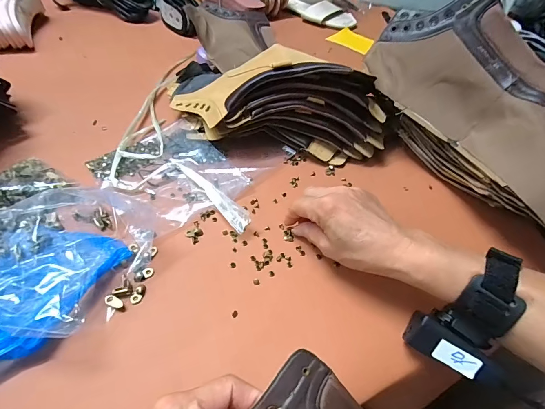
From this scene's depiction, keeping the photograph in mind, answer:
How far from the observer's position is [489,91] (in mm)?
378

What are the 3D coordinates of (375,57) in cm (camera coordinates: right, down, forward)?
(13.5, -19.3, 42.7)

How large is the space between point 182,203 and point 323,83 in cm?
22.4

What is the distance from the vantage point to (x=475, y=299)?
0.240m

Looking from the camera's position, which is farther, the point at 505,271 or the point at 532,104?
the point at 532,104

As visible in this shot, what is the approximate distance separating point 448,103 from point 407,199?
0.414ft

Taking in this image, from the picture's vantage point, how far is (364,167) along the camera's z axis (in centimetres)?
44.9

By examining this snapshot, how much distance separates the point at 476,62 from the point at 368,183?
18.1cm

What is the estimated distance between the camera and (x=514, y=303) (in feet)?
0.754

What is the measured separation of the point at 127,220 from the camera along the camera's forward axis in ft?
1.135

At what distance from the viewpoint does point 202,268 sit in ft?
1.060

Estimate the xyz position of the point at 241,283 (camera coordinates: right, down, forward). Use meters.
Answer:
(-0.030, 0.076, 0.315)

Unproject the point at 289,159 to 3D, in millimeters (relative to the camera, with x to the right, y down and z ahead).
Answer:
(22, -60, 440)

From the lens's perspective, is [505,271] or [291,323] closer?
[505,271]

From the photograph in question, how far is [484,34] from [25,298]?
1.754ft

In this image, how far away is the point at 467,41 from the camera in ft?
1.228

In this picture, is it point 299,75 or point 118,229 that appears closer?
point 118,229

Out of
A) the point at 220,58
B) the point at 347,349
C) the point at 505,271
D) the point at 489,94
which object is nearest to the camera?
the point at 505,271

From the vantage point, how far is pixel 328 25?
736mm

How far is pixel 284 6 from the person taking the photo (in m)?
0.746

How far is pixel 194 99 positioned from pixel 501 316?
41.7 cm

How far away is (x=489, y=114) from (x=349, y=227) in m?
0.244

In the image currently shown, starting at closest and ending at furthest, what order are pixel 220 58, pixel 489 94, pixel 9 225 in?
pixel 9 225 < pixel 489 94 < pixel 220 58
